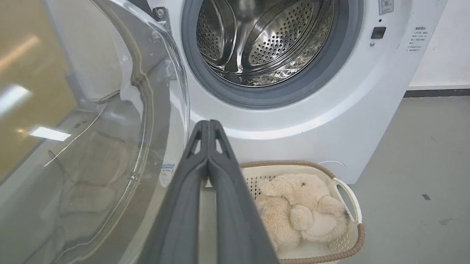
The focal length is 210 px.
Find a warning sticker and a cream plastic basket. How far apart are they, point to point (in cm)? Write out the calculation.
Warning sticker: at (417, 41), depth ≈ 37.6 cm
Cream plastic basket: at (312, 259), depth ≈ 37.7 cm
Offset across the image ≈ 45.5 cm
Depth offset = 37.7 − 37.6 = 0.1 cm
Straight-line distance = √(offset across the image² + depth offset²) = √(45.5² + 0.1²) = 45.5 cm
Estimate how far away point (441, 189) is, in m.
0.625
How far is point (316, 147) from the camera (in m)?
0.545
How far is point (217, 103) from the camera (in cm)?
49.8
